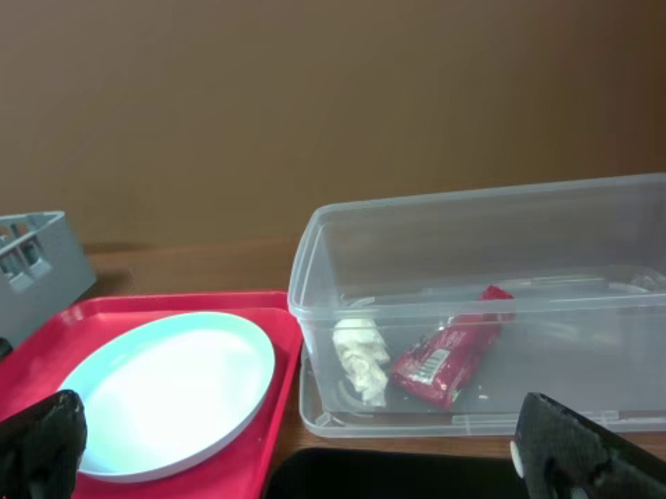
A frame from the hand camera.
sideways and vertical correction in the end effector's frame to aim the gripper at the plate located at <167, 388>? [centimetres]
11.6 cm left / 19.7 cm down

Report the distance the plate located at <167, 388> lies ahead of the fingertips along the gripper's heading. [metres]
0.226 m

